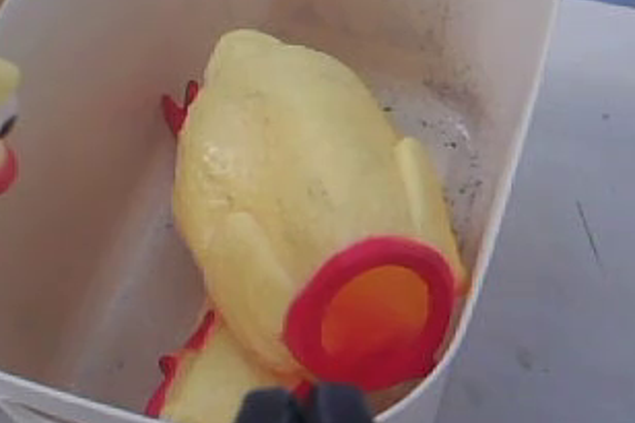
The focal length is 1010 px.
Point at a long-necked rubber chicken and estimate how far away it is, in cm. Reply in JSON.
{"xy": [312, 211], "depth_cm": 29.0}
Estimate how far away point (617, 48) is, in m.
0.50
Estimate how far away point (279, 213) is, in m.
0.30
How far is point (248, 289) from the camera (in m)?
0.30
